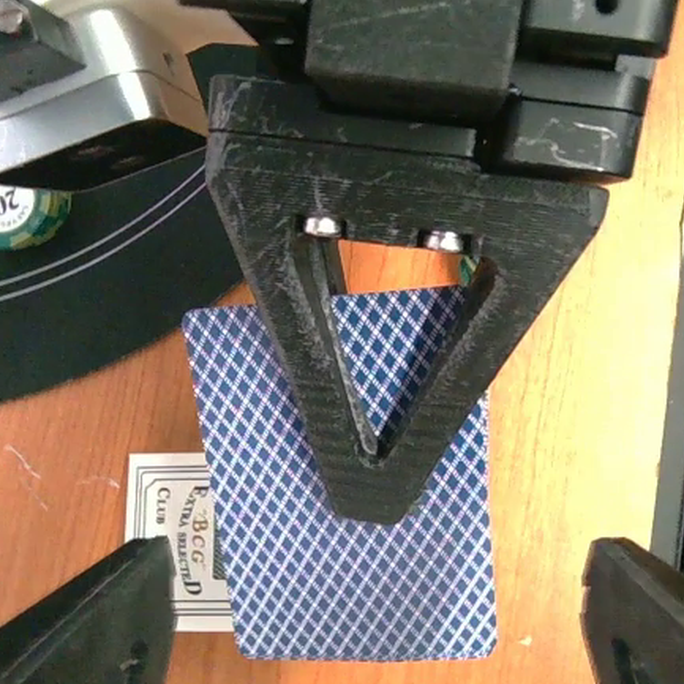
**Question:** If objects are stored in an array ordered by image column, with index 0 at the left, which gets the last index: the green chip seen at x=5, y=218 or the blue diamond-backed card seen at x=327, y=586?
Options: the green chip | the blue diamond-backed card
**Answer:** the blue diamond-backed card

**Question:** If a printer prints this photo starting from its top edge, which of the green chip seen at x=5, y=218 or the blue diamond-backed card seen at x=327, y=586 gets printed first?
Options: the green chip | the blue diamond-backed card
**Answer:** the green chip

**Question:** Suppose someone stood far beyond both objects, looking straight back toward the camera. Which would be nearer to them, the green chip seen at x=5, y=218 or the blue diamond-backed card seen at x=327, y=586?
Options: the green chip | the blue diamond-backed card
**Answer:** the green chip

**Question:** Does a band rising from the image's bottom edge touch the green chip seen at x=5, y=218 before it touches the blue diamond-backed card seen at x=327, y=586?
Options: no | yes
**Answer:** no

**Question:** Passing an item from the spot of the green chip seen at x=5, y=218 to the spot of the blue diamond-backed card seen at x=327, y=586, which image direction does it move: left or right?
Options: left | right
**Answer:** right

